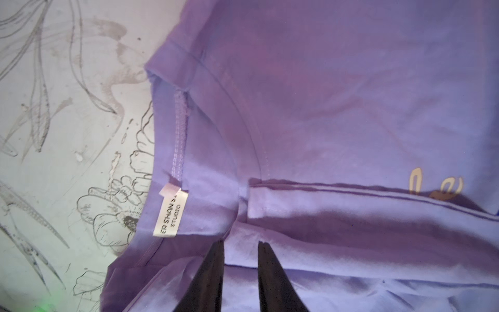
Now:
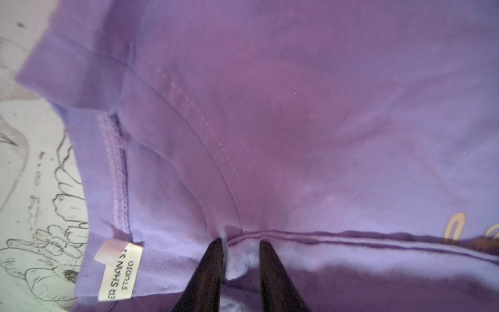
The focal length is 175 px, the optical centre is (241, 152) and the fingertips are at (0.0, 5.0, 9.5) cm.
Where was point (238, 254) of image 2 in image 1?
[257, 196]
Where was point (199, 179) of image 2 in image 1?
[235, 138]
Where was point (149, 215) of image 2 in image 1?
[196, 167]
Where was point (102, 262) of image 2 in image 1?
[160, 202]
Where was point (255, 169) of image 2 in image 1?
[272, 132]
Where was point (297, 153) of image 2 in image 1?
[300, 120]
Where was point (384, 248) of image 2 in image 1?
[365, 195]
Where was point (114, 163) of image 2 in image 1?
[179, 126]
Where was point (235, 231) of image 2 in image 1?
[256, 181]
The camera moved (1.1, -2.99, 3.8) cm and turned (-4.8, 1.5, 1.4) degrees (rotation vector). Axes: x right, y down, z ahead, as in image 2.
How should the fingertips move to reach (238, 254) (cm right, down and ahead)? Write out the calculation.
Match in image 1: (257, 196)
Lens distortion: small
Without the rotation = (257, 196) rotated by (4.8, -1.5, -1.4) degrees = (253, 180)
Shift in y = 180 - 254 = -74 px
Pixels from centre = 180 - 152 = 28 px
Depth = (focal length * move down - pixels from centre * move ahead) / shift = (175 * (-2.99) - 28 * 3.8) / (-74) = (-523.25 - 106.4) / (-74) = -629.65 / (-74) = 8.5 cm
Right of the camera ~ -0.1 cm
Down from the camera ~ 4.6 cm
Offset = (right, down, depth) - fingertips = (-0.1, 4.6, 8.5) - (0.0, 5.0, 9.5) = (-0.1, -0.4, -1.0) cm
Between the fingers? yes
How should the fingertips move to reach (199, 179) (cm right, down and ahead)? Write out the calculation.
Match in image 1: (235, 138)
Lens distortion: small
Without the rotation = (235, 138) rotated by (4.8, -1.5, -1.4) degrees = (230, 123)
Shift in y = 123 - 179 = -56 px
Pixels from centre = 123 - 152 = -29 px
Depth = (focal length * move down - pixels from centre * move ahead) / shift = (175 * (-2.99) - (-29) * 3.8) / (-56) = (-523.25 - (-110.2)) / (-56) = -413.05 / (-56) = 7.4 cm
Right of the camera = (x - centre x) * depth / focal length = (199 - 241) * 7.4 / 175 = -1.8 cm
Down from the camera = (y - centre y) * depth / focal length = (179 - 152) * 7.4 / 175 = 1.1 cm
Offset = (right, down, depth) - fingertips = (-1.8, 1.1, 7.4) - (0.0, 5.0, 9.5) = (-1.8, -3.9, -2.1) cm
Between the fingers? no
